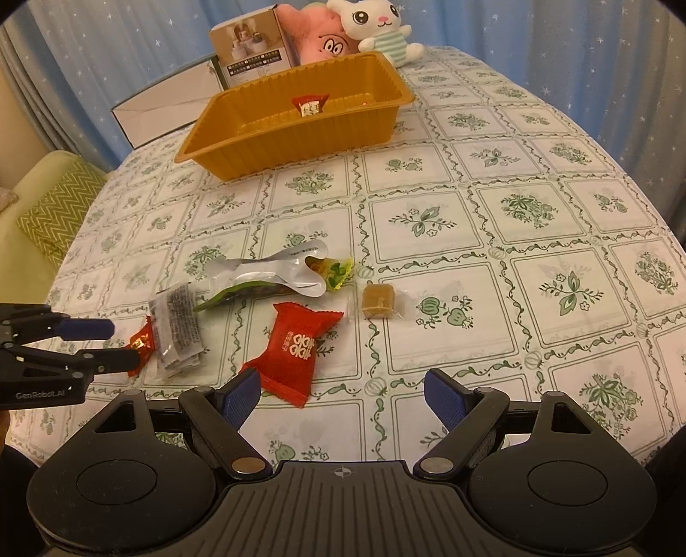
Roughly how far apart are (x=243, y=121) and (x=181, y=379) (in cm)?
41.4

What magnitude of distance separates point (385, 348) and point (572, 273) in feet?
0.512

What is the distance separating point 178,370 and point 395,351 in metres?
0.159

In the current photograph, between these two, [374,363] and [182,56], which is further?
[182,56]

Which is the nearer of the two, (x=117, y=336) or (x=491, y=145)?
(x=117, y=336)

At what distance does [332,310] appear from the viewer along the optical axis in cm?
22.8

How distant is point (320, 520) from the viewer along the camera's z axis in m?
0.043

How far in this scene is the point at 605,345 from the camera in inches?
6.37

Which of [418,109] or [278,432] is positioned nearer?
[278,432]

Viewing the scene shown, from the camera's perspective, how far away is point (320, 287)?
22.0 cm

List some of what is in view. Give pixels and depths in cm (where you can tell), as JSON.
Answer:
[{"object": "cushioned seat", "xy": [51, 205]}, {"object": "red packet", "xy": [296, 351], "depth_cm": 19.1}, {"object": "brown cube", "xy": [377, 300], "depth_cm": 21.0}, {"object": "printed carton", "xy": [253, 46], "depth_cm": 45.9}]

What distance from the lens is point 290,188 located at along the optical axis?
323mm

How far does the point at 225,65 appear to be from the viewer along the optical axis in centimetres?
48.3

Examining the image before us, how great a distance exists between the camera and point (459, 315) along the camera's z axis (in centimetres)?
20.3

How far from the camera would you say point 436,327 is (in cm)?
20.3

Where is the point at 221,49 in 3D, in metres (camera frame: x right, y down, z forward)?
(-0.234, -0.479, 0.453)

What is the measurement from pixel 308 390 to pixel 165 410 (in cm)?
12.2

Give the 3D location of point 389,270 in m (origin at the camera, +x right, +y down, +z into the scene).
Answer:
(0.035, -0.020, 0.237)
